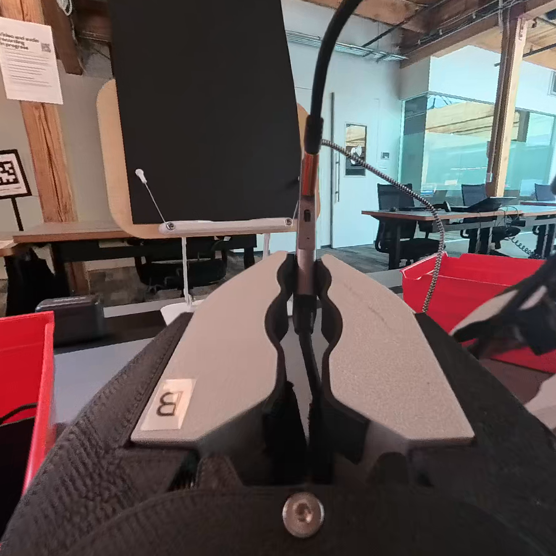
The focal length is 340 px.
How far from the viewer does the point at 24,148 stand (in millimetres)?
4964

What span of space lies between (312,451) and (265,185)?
0.506 metres

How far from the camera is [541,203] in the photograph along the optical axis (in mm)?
3670

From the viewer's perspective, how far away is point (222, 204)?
21.83 inches

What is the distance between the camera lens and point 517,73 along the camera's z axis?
12.871 ft

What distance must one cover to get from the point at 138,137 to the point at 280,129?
0.752ft

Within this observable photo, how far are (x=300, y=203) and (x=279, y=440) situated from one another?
0.220 metres

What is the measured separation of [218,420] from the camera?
0.067 metres

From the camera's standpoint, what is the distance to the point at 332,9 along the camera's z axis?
479.2 centimetres

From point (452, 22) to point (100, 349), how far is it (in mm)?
6019

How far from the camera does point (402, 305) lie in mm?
94

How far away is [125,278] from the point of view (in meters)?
3.955

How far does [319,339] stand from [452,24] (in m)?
5.875

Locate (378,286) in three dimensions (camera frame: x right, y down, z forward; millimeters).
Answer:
(32, 3, 102)

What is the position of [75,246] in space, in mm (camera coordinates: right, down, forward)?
(-913, -141, 1644)

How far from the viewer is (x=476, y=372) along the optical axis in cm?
7.2

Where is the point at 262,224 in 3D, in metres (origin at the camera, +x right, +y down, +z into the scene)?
(-0.022, -0.087, 0.565)
